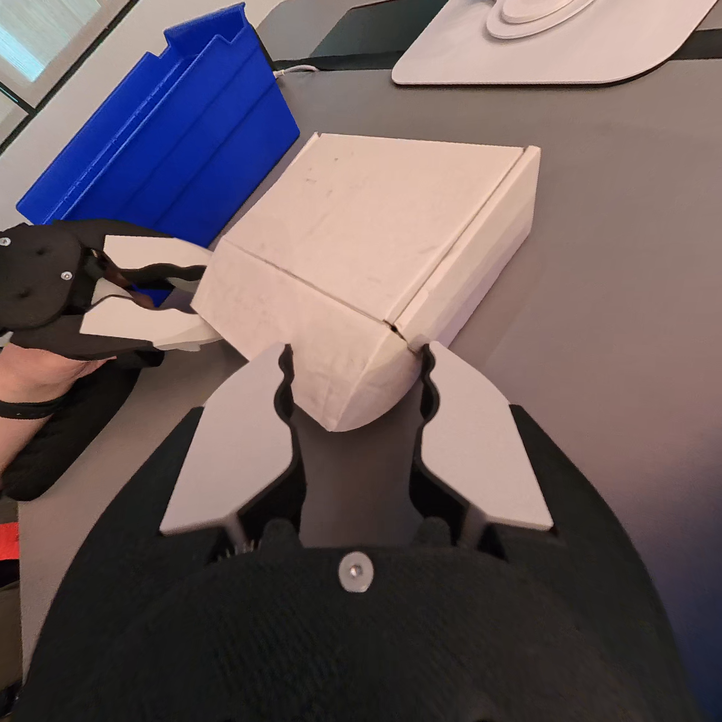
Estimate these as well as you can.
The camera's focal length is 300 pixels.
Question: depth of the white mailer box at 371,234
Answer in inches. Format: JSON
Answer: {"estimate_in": 5.8}

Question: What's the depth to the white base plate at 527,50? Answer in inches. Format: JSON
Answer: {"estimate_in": 9.0}

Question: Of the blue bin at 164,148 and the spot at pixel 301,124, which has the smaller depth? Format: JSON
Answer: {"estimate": "blue bin at 164,148"}

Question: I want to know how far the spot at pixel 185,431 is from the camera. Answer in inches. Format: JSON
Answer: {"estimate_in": 3.3}

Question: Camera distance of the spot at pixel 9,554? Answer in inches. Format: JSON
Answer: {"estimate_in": 47.1}

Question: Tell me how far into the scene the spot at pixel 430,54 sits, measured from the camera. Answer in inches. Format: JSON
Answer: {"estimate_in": 11.1}

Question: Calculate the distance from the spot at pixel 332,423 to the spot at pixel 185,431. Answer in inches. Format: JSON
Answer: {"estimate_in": 2.4}

